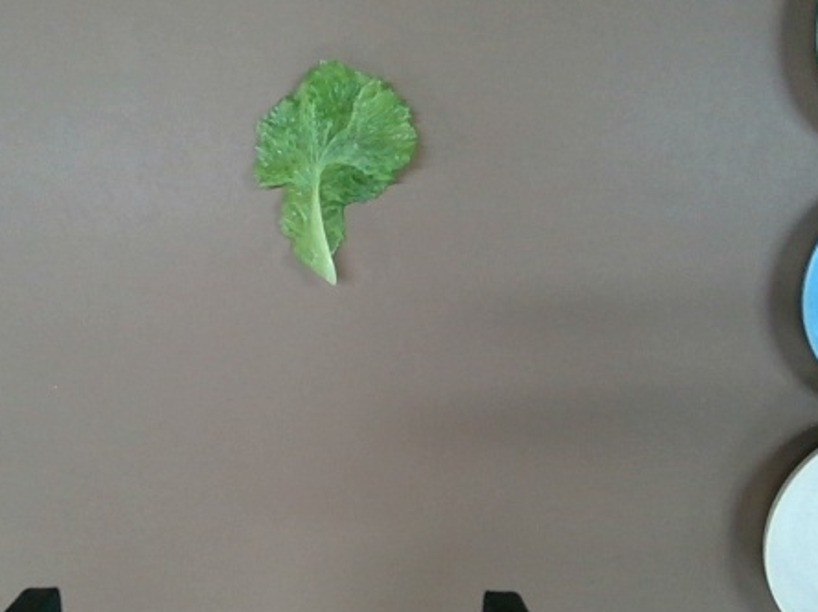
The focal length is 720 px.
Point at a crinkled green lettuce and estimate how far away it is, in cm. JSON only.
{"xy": [337, 138], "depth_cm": 56.2}
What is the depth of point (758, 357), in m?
0.592
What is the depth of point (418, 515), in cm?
63.8
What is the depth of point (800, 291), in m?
0.581
